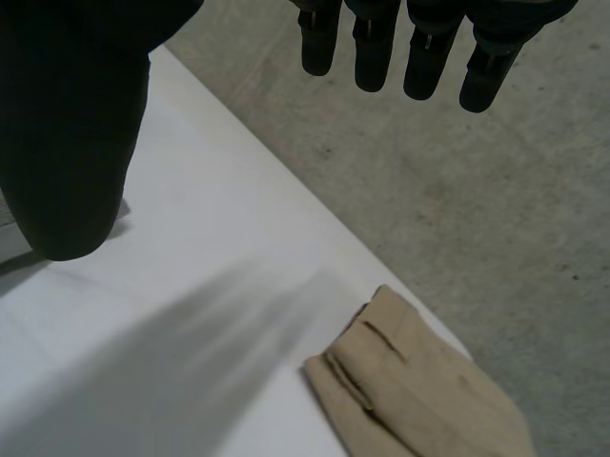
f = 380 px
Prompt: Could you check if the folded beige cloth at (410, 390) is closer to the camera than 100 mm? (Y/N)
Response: N

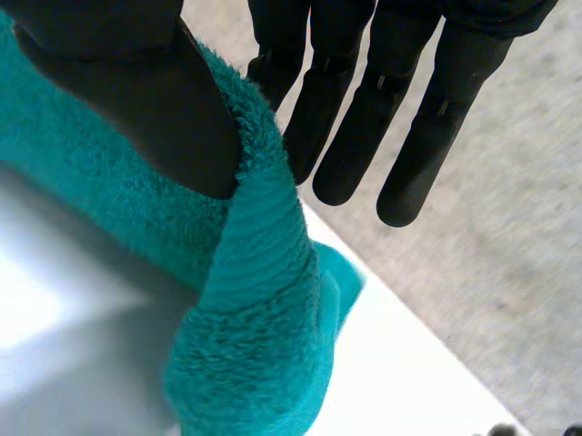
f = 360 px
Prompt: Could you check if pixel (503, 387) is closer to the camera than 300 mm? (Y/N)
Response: N

